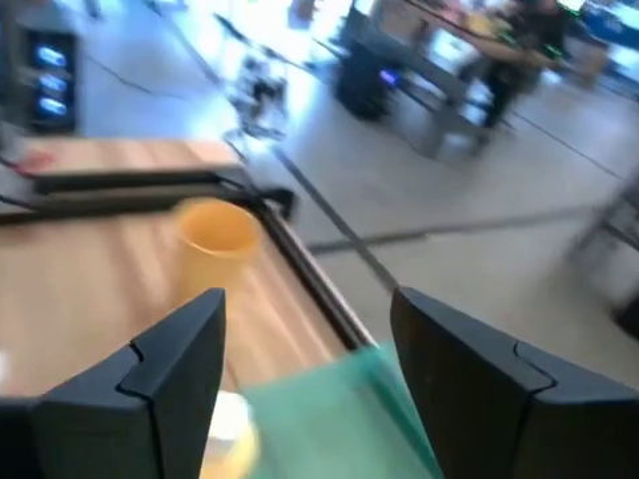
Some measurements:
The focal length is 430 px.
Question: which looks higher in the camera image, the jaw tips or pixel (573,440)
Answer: The jaw tips.

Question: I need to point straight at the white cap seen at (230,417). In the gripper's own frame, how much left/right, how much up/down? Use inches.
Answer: Left: 1.3 inches; down: 3.9 inches.

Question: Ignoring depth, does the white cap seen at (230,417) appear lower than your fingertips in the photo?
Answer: Yes.

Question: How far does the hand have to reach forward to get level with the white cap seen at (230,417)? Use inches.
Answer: 2.7 inches.

